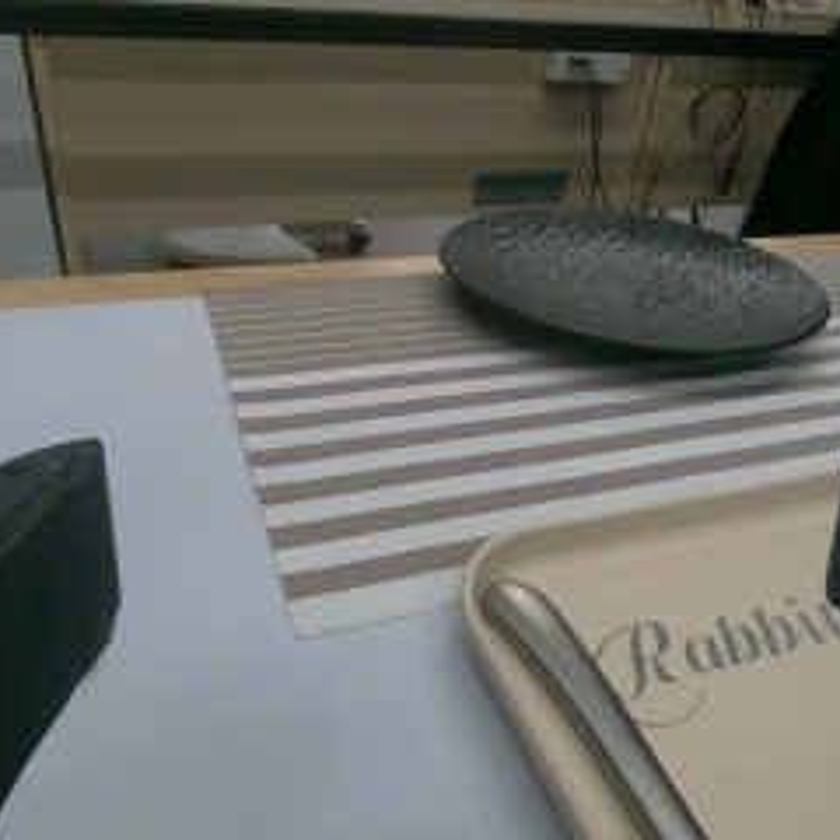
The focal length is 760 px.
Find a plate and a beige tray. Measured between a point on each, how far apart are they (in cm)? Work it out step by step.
Plate: pixel (635, 281), depth ~ 43.6 cm
Beige tray: pixel (803, 750), depth ~ 18.5 cm
Offset across the image ~ 16.5 cm
Depth offset = 43.6 - 18.5 = 25.1 cm
Total distance = sqrt(offset across the image**2 + depth offset**2) = sqrt(16.5**2 + 25.1**2) = 30.0 cm
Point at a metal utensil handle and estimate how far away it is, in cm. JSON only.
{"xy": [519, 607], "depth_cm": 21.3}
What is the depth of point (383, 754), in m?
0.180
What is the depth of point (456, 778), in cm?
17.6
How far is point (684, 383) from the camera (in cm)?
35.1
